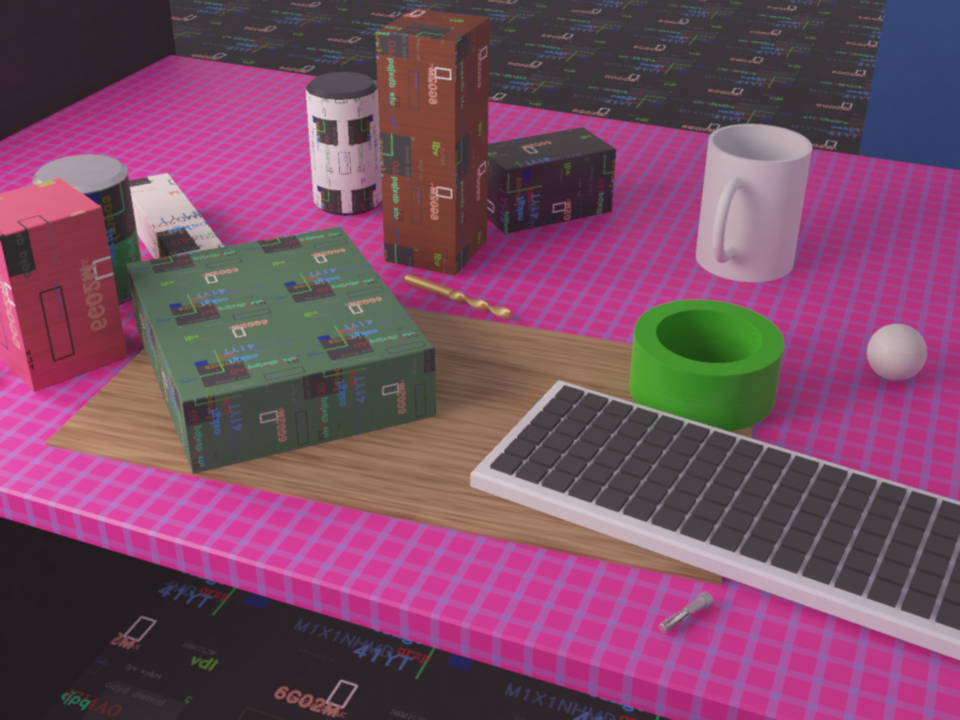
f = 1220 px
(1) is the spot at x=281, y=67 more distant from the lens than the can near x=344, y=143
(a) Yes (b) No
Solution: a
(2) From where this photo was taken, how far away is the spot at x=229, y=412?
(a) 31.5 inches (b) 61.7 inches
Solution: a
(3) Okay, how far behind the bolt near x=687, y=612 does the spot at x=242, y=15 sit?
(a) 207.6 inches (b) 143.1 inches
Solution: b
